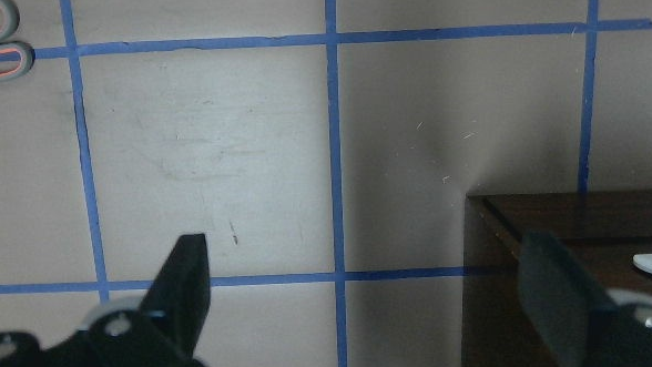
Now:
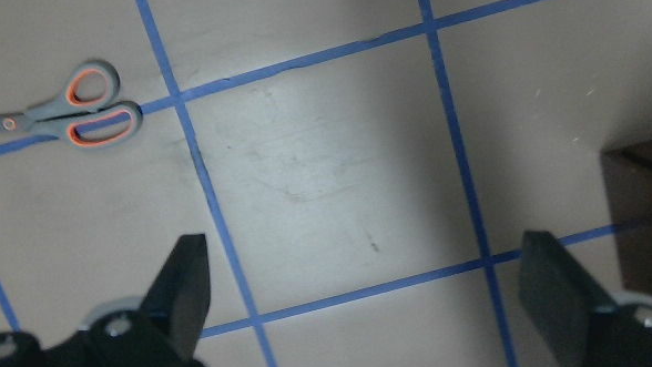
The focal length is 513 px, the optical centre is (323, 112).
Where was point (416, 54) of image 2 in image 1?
[313, 62]
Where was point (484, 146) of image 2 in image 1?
[359, 165]
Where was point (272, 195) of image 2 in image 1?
[145, 166]
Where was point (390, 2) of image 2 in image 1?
[299, 8]
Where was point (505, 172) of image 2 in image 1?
[374, 194]
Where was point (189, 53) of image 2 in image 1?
[93, 10]
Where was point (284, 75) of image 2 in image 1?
[182, 53]
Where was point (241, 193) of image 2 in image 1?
[115, 157]
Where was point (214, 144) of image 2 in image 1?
[99, 104]
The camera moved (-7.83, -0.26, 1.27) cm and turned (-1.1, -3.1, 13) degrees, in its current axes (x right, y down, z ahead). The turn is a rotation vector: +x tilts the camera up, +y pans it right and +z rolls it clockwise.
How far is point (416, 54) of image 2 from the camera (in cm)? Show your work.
Match in image 1: (313, 62)
Lens distortion: small
With the camera's turn undone = (313, 62) rotated by (1.1, 3.1, -13) degrees = (328, 53)
Shift in x = 328 - 416 = -88 px
Pixels from centre = 328 - 323 = 5 px
Depth = (focal length · move right - pixels from centre · move ahead) / shift = (513 · (-7.83) - 5 · 1.27) / (-88) = (-4016.79 - 6.35) / (-88) = -4023.14 / (-88) = 45.7 cm
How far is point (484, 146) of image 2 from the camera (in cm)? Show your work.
Match in image 1: (359, 165)
Lens distortion: small
With the camera's turn undone = (359, 165) rotated by (1.1, 3.1, -13) degrees = (397, 143)
Shift in x = 397 - 484 = -87 px
Pixels from centre = 397 - 323 = 74 px
Depth = (focal length · move right - pixels from centre · move ahead) / shift = (513 · (-7.83) - 74 · 1.27) / (-87) = (-4016.79 - 93.98) / (-87) = -4110.77 / (-87) = 47.3 cm
